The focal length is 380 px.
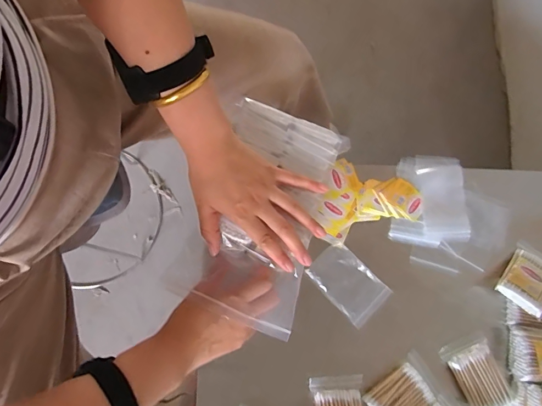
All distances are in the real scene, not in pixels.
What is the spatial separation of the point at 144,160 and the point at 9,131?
68.2cm

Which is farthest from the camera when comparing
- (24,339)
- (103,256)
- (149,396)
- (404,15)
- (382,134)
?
(404,15)

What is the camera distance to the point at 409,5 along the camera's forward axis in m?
1.295

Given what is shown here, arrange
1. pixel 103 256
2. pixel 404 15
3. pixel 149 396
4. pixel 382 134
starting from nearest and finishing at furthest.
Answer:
1. pixel 149 396
2. pixel 103 256
3. pixel 382 134
4. pixel 404 15

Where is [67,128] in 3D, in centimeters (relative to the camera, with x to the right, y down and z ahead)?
(-20.9, -7.7, 39.0)

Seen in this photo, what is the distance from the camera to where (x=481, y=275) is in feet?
1.704

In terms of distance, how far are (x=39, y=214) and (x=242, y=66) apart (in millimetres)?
301

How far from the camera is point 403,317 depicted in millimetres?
502

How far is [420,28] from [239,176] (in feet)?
3.734

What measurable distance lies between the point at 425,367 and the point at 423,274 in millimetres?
115

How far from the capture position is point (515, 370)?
0.473m

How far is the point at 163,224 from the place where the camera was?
954 millimetres

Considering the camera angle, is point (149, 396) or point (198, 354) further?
point (198, 354)

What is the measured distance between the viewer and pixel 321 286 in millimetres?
501

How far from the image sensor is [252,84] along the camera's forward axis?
516 millimetres

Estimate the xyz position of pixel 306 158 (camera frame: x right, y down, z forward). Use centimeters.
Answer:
(4.2, -5.3, 46.5)

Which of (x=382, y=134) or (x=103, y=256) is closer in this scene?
(x=103, y=256)

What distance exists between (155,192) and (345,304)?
62.3 cm

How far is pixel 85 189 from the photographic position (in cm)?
41.2

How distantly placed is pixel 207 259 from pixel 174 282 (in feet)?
1.637

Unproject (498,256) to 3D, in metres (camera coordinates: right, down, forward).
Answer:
(0.310, 0.073, 0.527)

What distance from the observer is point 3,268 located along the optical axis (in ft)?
1.207

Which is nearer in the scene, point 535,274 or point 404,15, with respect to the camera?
point 535,274
